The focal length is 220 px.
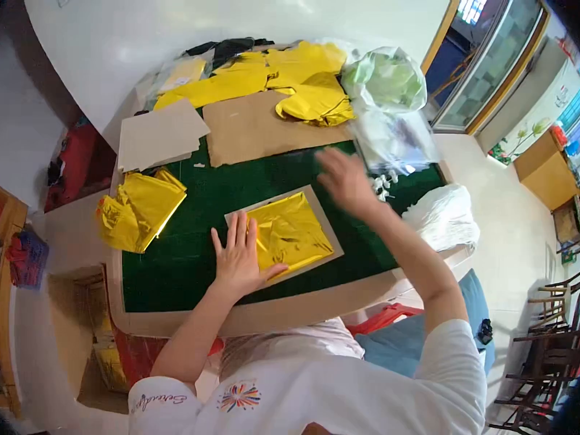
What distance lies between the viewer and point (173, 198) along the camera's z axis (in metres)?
0.423

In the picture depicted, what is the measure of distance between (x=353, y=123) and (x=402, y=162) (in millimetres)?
173

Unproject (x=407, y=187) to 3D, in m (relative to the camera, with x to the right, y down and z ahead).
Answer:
(0.291, -0.073, 0.494)

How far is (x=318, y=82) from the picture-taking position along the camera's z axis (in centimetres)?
60.8

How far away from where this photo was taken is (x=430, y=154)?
51.6cm

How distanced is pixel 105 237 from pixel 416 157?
799 millimetres

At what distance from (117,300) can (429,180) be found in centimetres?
81.1

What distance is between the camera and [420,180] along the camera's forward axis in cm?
50.4

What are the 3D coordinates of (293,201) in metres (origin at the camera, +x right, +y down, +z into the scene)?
(0.007, -0.032, 0.450)

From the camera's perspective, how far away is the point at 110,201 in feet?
1.339

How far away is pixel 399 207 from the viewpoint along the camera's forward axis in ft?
1.553

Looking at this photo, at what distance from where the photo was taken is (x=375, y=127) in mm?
543

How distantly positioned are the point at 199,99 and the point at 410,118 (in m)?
0.636

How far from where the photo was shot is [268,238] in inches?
16.81

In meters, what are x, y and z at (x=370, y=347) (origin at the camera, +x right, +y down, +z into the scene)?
(0.238, 0.377, 0.539)

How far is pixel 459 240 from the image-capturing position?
0.435 metres
